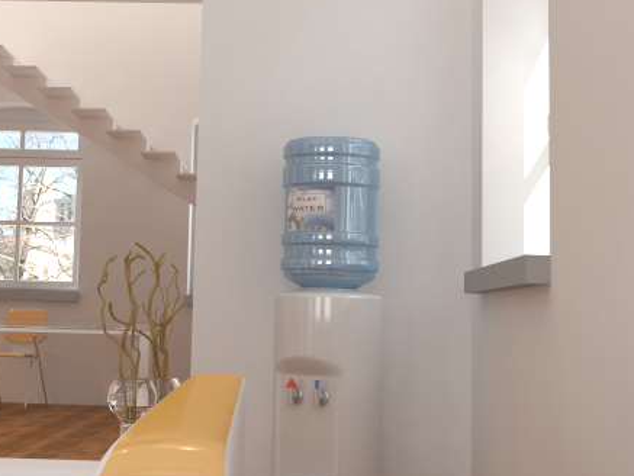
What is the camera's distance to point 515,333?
4.19m

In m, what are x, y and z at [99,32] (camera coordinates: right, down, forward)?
(-2.02, -1.90, 11.75)

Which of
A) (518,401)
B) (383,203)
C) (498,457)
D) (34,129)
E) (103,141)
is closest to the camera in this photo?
(518,401)

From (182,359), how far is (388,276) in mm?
6570

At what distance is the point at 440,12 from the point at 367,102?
0.48 meters

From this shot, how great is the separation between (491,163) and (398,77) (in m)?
0.59

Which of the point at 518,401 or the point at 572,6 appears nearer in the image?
the point at 572,6

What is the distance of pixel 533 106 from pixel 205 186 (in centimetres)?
135

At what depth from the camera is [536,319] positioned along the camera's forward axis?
3846 millimetres

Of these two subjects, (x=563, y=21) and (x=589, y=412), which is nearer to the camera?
(x=589, y=412)

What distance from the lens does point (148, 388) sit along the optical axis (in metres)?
5.21

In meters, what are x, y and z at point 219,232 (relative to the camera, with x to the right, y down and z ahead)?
(-0.40, -0.02, 5.25)

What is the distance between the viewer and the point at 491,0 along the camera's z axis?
5.02m

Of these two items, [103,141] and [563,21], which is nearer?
[563,21]

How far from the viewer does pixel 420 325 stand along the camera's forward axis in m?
5.24

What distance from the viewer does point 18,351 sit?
11.1m

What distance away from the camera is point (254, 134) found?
5.28 metres

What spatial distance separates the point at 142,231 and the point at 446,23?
22.0ft

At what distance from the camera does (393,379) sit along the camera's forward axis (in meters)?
5.23

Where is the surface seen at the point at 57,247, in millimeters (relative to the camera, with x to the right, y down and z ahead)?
(-2790, 103, 13719)

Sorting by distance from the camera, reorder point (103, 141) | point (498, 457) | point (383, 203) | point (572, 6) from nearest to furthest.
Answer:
point (572, 6) → point (498, 457) → point (383, 203) → point (103, 141)

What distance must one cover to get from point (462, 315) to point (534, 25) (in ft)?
3.90

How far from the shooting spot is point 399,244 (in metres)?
5.26
